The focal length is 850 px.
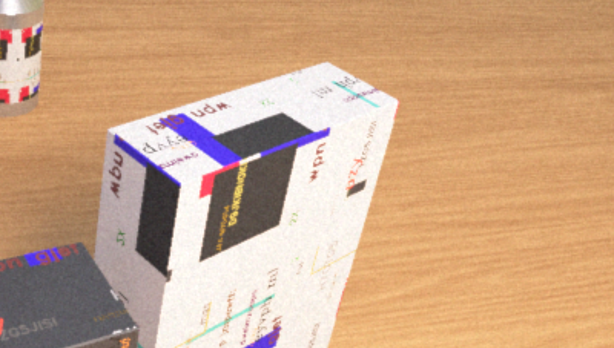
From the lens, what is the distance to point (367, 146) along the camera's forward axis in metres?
0.502

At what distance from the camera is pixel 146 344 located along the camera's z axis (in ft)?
1.452

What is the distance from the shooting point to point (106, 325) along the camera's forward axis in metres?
0.330

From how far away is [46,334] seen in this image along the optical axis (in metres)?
0.319

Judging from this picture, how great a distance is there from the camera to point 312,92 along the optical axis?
0.490 meters
